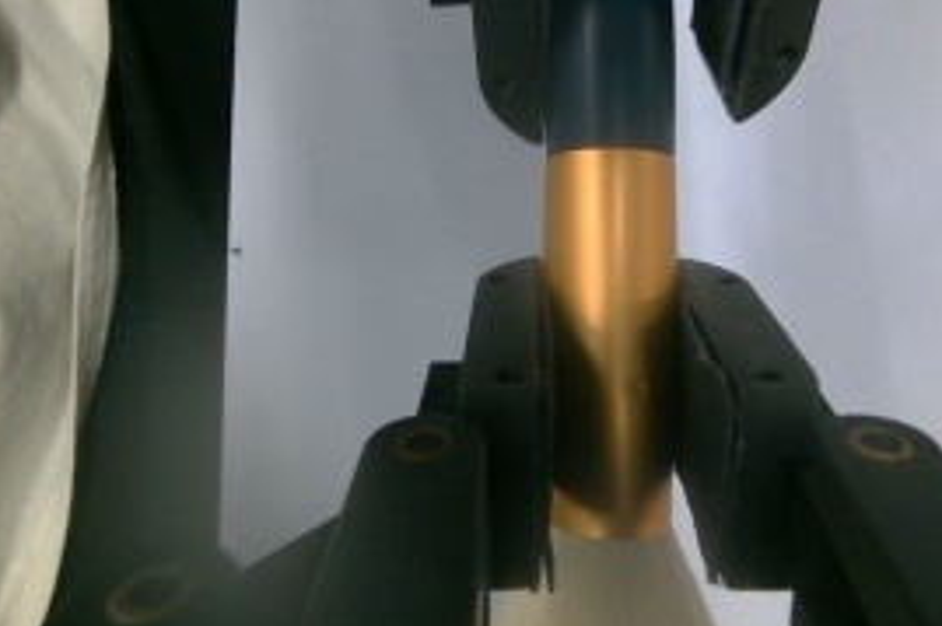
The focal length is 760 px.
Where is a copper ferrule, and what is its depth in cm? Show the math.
Position in the image: (607, 183)
Edge pixels: (611, 148), (611, 536)
Span in the image = 536 − 148 = 388 px
True span ≈ 4.2 cm
Depth = focal length × true span ÷ span in the image = 760 × 4.2 ÷ 388 = 8.2 cm
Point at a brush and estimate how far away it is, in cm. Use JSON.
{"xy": [614, 243], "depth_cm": 7.9}
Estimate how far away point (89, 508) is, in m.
0.261
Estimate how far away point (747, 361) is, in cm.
7.0
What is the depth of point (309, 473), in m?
0.177
